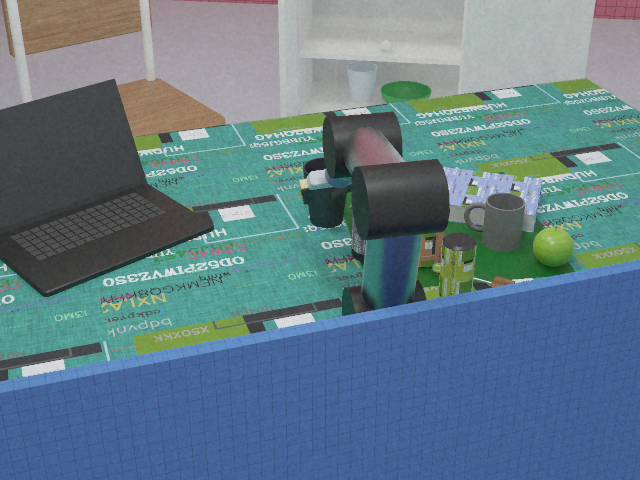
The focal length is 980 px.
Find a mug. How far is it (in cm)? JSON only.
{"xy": [500, 221], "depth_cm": 171.3}
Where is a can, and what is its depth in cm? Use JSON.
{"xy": [457, 264], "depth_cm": 150.3}
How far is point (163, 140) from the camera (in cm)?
215.9
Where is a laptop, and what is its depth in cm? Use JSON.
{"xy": [80, 192], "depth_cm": 186.6}
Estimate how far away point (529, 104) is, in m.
2.34
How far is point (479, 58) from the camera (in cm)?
247.5
